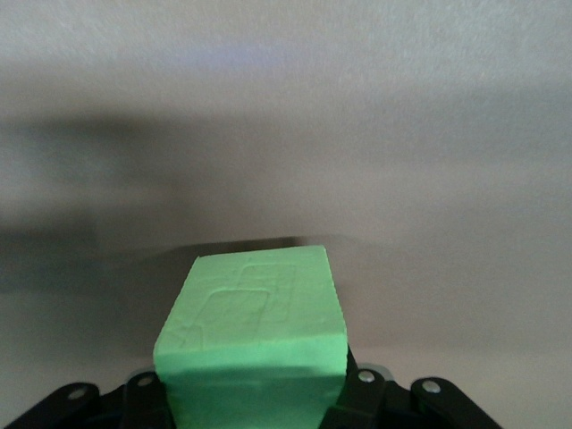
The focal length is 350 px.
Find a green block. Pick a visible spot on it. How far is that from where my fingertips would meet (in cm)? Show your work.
Where the fingertips would meet: at (265, 341), depth ≈ 16.4 cm
Green block: at (251, 353), depth ≈ 10.3 cm
Forward = object depth − fingertip depth = 10.3 − 16.4 = -6.1 cm
Right of the fingertips ≈ 0.0 cm
Down from the fingertips ≈ -1.9 cm
Straight-line distance = √(forward² + right² + down²) = √((-6.1)² + 0.0² + (-1.9)²) = 6.4 cm
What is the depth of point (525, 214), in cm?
17.4
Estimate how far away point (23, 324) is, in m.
0.196
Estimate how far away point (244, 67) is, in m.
0.149
